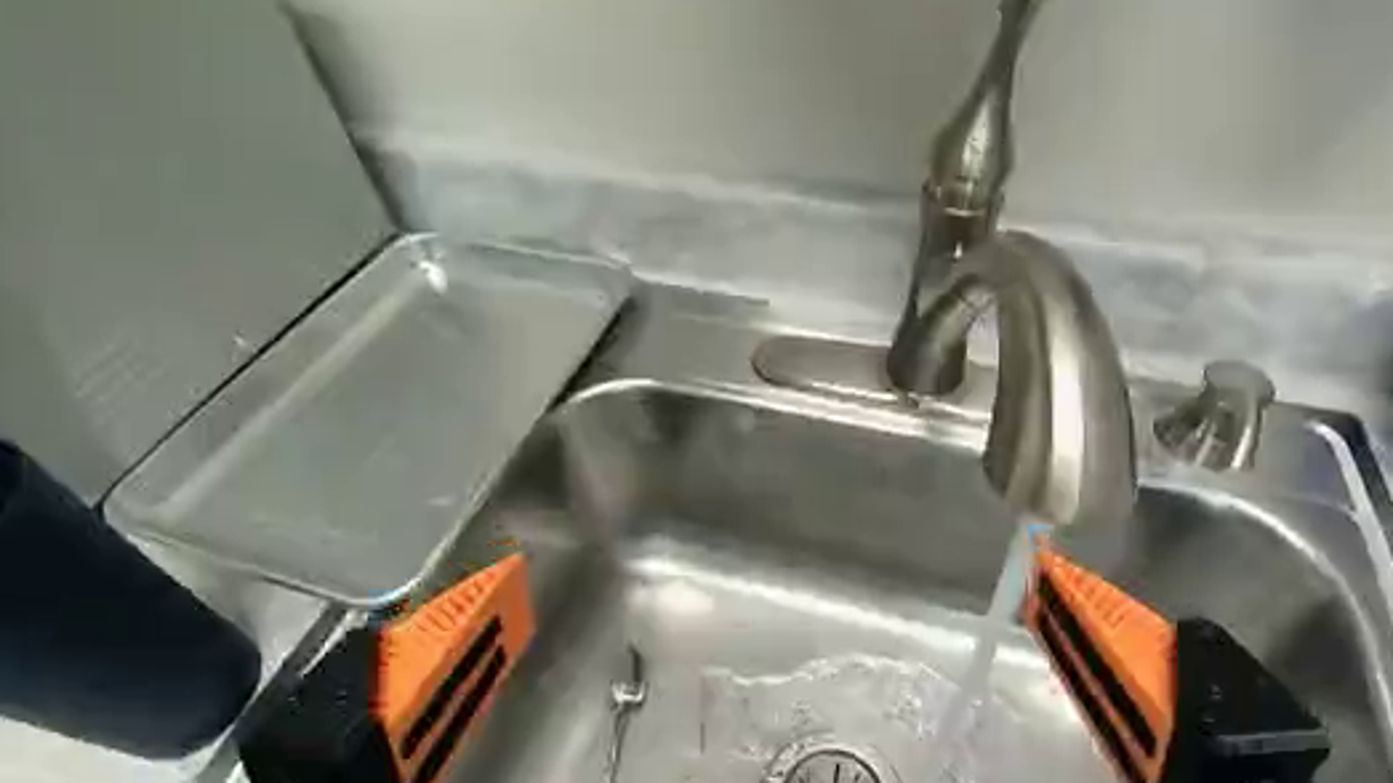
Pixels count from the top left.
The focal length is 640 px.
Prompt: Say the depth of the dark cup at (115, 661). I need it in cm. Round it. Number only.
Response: 27

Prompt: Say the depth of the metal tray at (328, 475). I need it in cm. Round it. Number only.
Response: 43

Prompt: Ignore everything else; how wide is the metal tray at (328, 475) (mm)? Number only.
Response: 321

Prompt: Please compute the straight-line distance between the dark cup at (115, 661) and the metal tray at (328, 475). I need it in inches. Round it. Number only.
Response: 7

